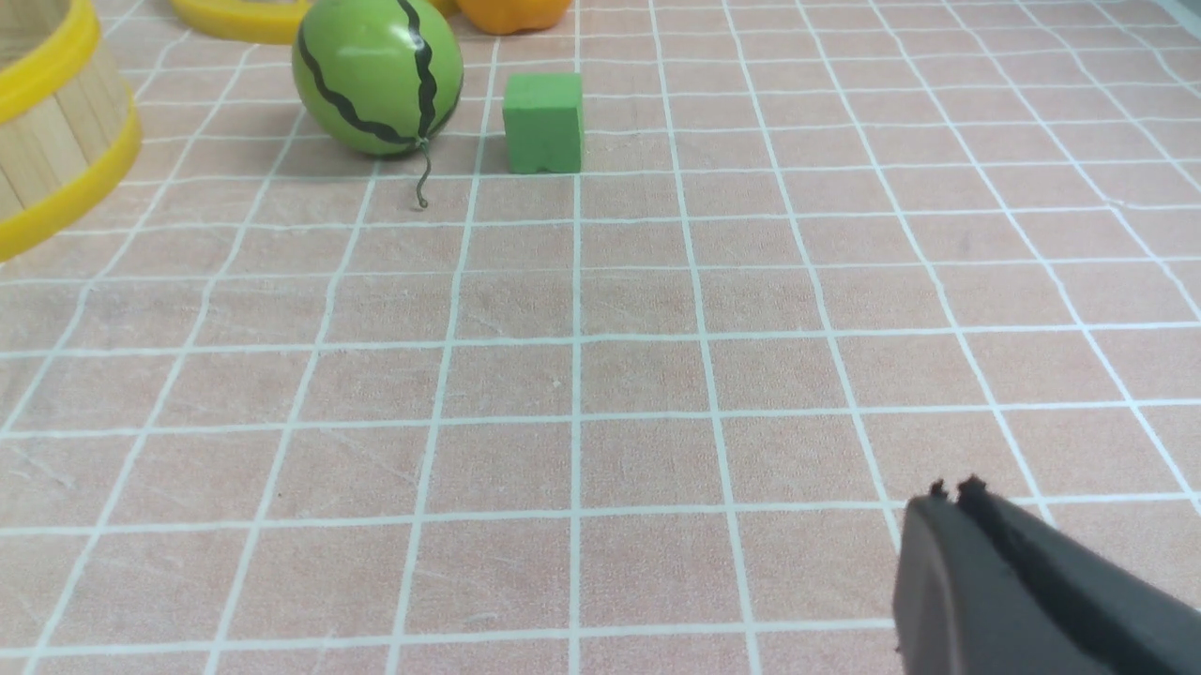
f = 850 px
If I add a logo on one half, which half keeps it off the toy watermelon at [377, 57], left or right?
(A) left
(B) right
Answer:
(B) right
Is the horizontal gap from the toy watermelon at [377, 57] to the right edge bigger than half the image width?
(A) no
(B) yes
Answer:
(B) yes
